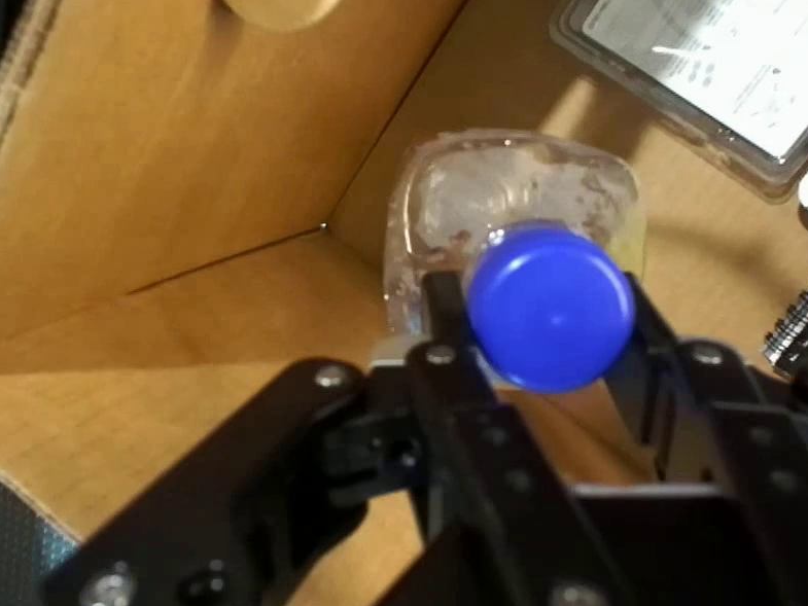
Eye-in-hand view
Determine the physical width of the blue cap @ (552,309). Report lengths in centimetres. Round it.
about 3 cm

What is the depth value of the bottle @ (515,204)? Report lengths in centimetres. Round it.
about 17 cm

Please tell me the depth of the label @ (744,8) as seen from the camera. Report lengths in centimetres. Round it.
about 31 cm

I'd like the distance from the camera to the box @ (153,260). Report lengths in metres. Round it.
about 0.25 m

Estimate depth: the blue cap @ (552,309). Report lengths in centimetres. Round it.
about 14 cm

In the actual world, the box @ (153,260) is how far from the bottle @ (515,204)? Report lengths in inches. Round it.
about 5 in

